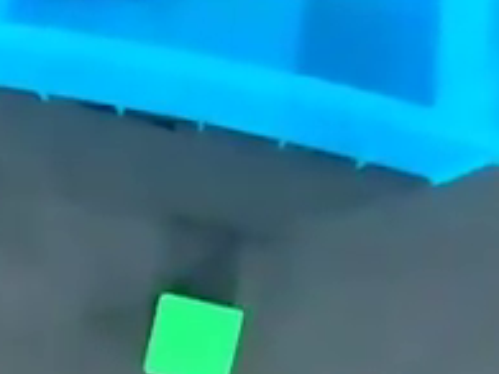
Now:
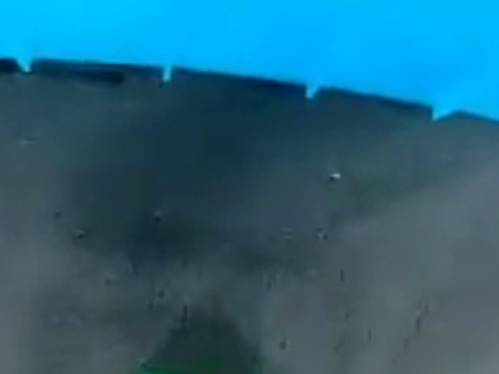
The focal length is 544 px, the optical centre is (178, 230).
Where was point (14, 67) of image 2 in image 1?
[111, 110]
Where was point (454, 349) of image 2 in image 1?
[354, 308]
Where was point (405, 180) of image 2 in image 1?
[333, 203]
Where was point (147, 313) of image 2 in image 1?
[174, 260]
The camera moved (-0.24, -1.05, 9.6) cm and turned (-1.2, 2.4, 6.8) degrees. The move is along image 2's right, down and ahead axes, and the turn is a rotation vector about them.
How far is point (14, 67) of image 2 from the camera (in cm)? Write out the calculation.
Same point in image 1: (111, 110)
Lens distortion: too large to triangulate
Depth ≈ 12.6 cm
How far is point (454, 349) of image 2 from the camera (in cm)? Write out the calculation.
Same point in image 1: (354, 308)
Lens distortion: too large to triangulate
Depth ≈ 12.0 cm
